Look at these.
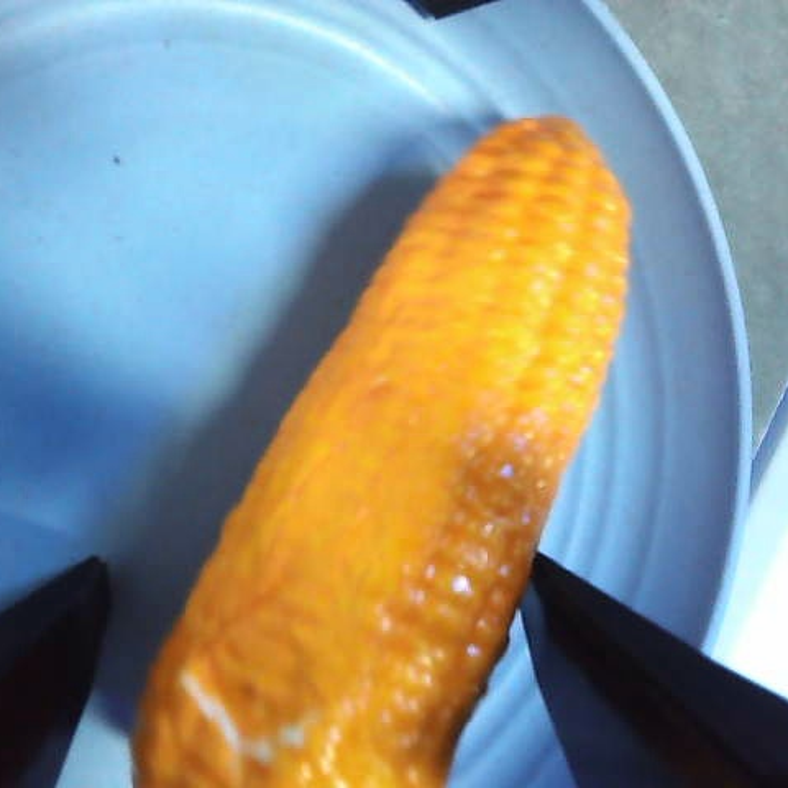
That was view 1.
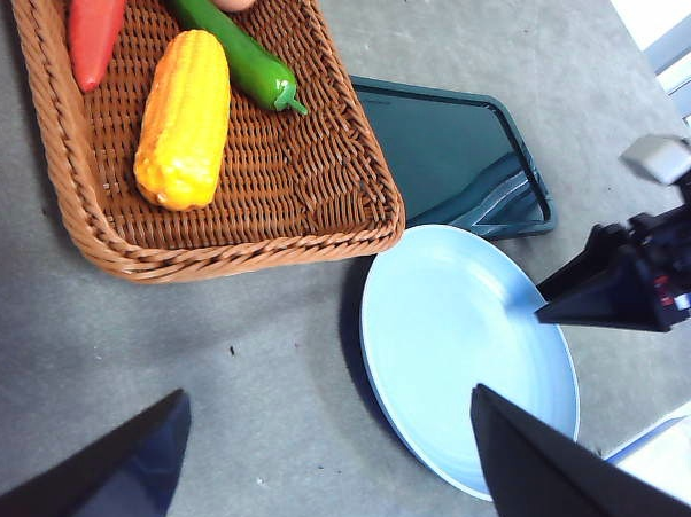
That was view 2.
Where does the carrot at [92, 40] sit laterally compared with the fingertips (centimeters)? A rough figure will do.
Left: 14 centimeters.
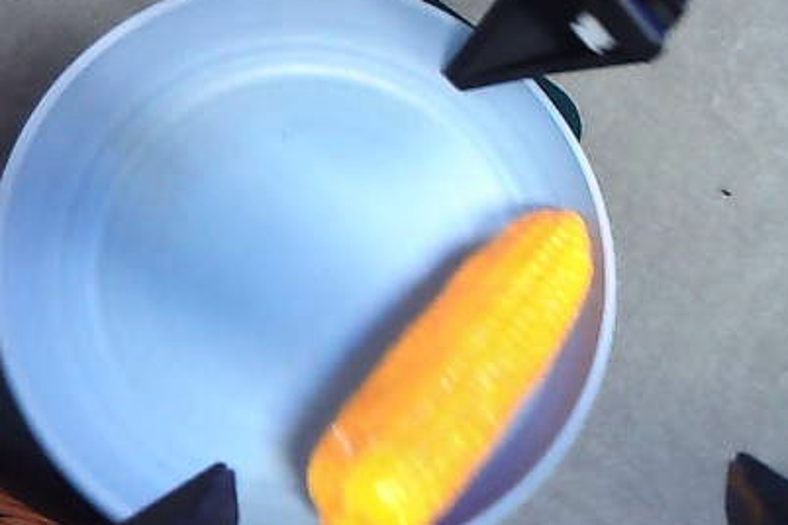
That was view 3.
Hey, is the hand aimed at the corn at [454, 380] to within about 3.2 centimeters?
No.
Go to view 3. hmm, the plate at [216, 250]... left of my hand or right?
Left.
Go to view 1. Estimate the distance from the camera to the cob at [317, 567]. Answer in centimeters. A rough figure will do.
10 centimeters.
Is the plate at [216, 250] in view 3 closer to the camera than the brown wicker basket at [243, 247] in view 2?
No.
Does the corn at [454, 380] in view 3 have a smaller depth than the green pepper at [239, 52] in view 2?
Yes.
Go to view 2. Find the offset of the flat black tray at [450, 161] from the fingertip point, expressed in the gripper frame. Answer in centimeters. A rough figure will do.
Right: 11 centimeters; up: 0 centimeters; forward: 39 centimeters.
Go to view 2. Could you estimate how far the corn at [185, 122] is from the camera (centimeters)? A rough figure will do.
28 centimeters.
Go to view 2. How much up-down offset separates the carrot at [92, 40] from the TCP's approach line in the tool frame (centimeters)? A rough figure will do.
Up: 9 centimeters.
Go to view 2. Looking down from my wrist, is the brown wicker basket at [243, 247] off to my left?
Yes.
